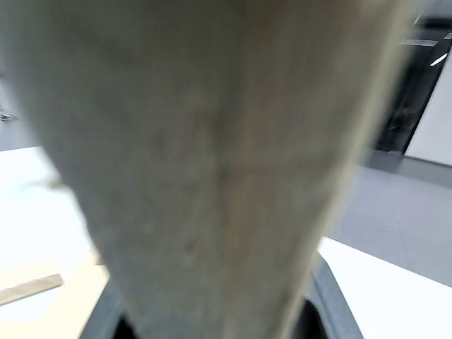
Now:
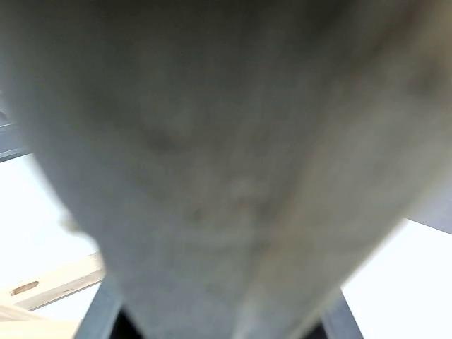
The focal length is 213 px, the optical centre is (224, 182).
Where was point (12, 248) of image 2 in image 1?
out of view
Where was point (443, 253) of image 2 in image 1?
[359, 272]
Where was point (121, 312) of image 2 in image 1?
on the gripper
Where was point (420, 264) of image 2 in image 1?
[342, 281]
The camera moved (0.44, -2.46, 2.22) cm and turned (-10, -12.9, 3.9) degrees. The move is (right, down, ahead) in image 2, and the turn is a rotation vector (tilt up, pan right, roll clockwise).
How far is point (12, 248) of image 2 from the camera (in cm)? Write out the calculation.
Match in image 1: out of view, so can't triangulate
Estimated depth ≈ 30.8 cm
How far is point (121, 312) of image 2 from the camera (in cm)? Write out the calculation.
Match in image 1: it moves with the camera, so can't triangulate
Estimated depth ≈ 4.6 cm
